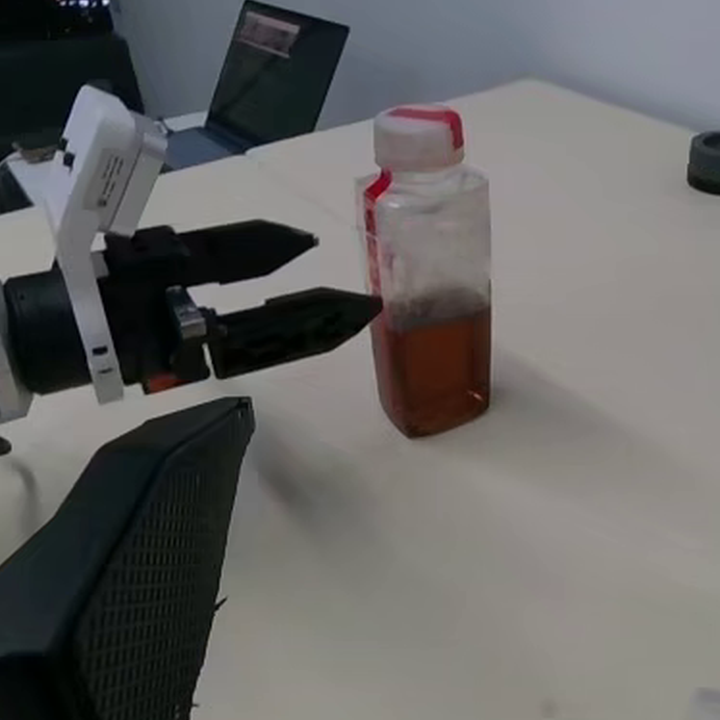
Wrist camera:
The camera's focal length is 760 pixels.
For the sentence 'the bottle seen at (x=424, y=208) is ___ than the white cap seen at (x=418, y=137)', which word would give a correct statement, bigger or smaller?
[A] bigger
[B] smaller
A
If a slot were cut just big enough for the bottle seen at (x=424, y=208) to pass through lying flat, could the white cap seen at (x=418, y=137) also pass through it?
[A] yes
[B] no
A
